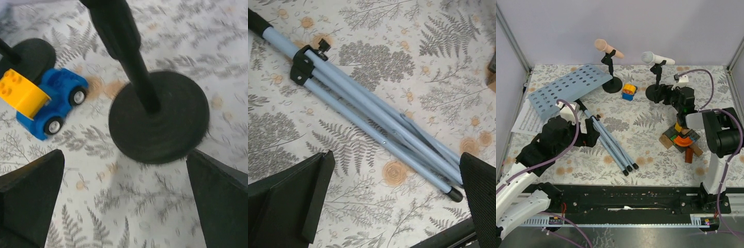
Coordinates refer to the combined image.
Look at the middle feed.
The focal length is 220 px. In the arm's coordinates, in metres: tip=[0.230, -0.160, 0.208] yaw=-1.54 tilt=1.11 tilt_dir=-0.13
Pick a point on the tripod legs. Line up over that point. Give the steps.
Tripod legs: pixel (384, 124)
Where the gripper would land: (355, 165)
Offset right in the picture ≈ 0.036 m
Offset up in the picture ≈ 0.059 m
Picture right, in the arm's axes = (cos(yaw), sin(yaw)) = (cos(-1.54), sin(-1.54)) = (0.031, -1.000)
Picture up, in the arm's axes = (-sin(yaw), cos(yaw)) = (1.000, 0.031)
Move = offset right * picture right + offset up * picture up = 0.036 * (0.031, -1.000) + 0.059 * (1.000, 0.031) = (0.060, -0.034) m
New position = tip + move = (0.230, -0.160) + (0.060, -0.034) = (0.290, -0.194) m
Length of the move = sqrt(0.060^2 + (-0.034)^2) = 0.069 m
Already lined up (within 0.02 m)? 0.069 >= 0.02, so no
